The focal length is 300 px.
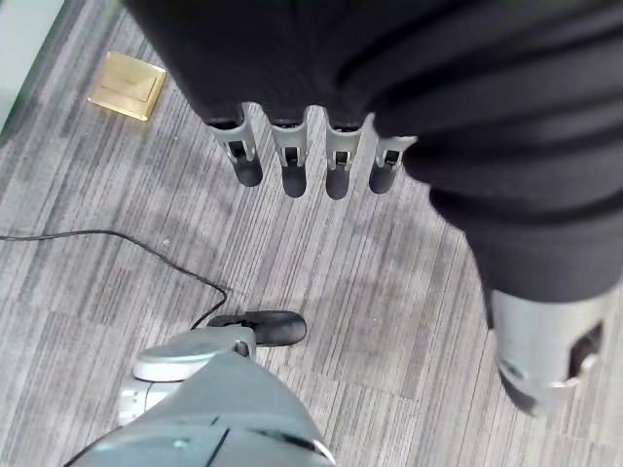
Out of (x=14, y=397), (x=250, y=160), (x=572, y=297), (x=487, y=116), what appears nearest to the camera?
(x=487, y=116)

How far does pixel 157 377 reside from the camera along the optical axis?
29.1 centimetres

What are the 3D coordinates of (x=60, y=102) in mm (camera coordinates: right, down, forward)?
(-474, -272, 556)

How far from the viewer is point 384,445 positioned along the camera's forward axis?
0.62 m

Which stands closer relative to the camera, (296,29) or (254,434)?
(296,29)

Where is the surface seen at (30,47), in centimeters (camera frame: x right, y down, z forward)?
(-52.3, -36.9, 54.0)

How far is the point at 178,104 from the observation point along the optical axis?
0.58m

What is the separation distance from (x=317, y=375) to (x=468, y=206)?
58.7cm

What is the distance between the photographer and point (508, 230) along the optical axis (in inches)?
3.06

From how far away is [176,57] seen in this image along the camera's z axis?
7.3 cm

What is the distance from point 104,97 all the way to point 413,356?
30.58 inches

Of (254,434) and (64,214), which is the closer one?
(254,434)

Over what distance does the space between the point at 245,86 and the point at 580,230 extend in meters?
0.09

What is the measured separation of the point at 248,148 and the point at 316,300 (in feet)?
1.60

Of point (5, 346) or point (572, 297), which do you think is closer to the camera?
point (572, 297)

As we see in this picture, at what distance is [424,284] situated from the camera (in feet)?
2.08

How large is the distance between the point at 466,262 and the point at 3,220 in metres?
0.89

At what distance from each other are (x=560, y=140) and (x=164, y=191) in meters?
0.63

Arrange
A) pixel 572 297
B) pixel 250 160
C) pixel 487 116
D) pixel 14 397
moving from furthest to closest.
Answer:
pixel 14 397
pixel 250 160
pixel 572 297
pixel 487 116

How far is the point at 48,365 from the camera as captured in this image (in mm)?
553

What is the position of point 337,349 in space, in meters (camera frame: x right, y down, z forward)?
(0.037, 0.200, 0.611)

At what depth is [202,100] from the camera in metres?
0.09

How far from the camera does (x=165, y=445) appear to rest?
145 mm
